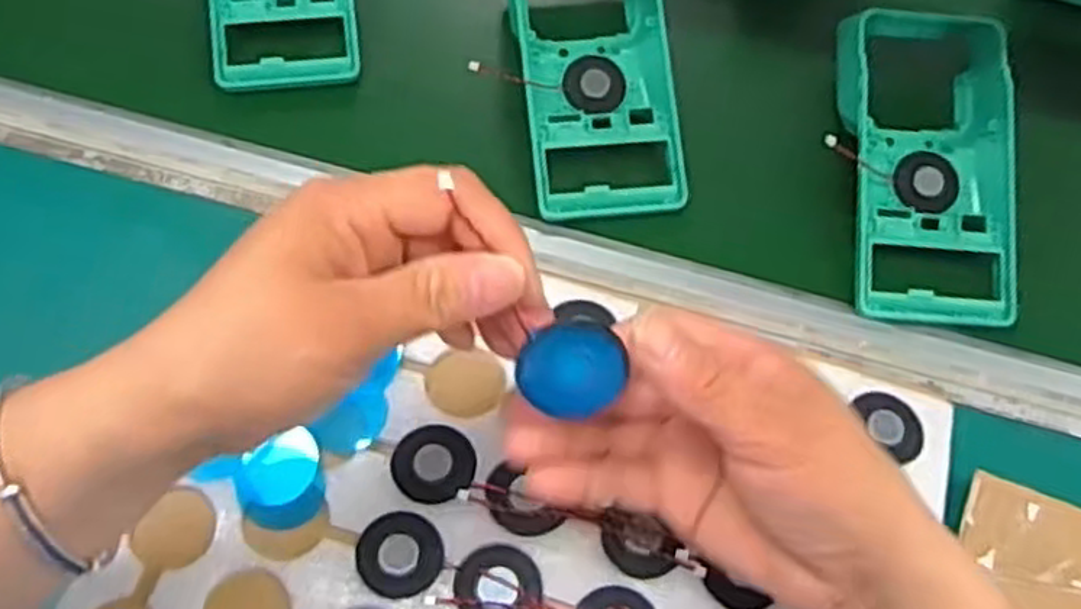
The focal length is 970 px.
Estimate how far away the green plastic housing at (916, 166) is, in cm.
51.9
